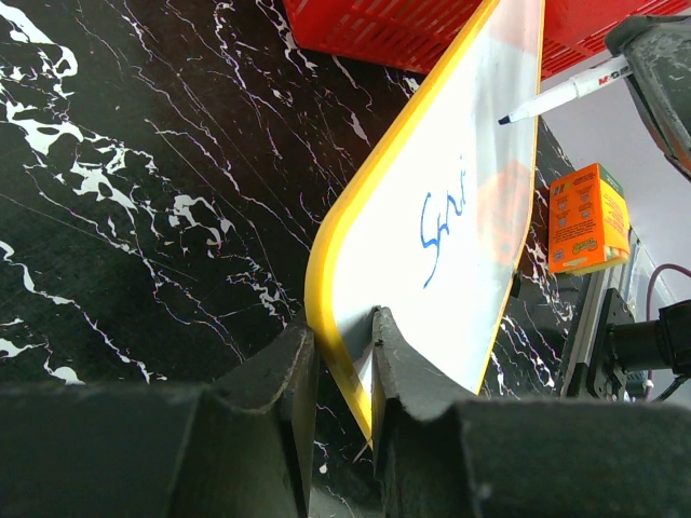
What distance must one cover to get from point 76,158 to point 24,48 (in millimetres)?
70

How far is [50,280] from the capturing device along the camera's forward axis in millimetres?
218

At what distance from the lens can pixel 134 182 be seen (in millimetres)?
258

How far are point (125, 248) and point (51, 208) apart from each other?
42 mm

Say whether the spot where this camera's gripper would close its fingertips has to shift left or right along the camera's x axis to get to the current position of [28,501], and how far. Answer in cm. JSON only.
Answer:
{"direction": "left", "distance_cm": 2.1}

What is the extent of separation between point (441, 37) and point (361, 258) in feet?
1.246

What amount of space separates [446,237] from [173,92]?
0.714 feet

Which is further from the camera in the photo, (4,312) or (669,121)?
(4,312)

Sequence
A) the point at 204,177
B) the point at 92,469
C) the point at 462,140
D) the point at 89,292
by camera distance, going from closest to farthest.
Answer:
the point at 92,469
the point at 462,140
the point at 89,292
the point at 204,177

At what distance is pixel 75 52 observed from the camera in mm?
258

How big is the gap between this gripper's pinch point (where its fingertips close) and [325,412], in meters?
0.167

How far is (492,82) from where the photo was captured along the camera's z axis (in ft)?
0.770

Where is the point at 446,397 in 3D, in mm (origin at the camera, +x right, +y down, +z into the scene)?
(18, 24, 74)

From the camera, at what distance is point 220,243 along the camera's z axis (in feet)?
0.922

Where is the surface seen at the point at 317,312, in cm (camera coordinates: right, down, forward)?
(-0.8, 1.3, 11.4)

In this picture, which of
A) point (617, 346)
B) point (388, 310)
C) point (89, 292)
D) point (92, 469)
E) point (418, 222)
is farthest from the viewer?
point (617, 346)

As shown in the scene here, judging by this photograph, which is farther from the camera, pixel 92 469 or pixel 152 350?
pixel 152 350

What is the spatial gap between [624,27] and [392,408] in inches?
7.66

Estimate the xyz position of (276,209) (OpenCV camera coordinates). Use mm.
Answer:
(-53, -40, 316)

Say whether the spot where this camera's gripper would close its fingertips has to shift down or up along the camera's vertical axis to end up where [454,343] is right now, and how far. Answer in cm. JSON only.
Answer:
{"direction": "down", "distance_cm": 2.8}

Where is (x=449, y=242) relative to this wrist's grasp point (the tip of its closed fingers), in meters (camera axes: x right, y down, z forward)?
(0.053, -0.030, 0.059)

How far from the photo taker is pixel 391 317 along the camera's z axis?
129 millimetres

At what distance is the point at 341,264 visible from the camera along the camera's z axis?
0.378 feet

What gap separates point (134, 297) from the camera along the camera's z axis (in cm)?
24.0

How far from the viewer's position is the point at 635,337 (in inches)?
21.23

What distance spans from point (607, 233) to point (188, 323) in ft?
1.586

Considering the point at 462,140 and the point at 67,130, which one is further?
the point at 67,130
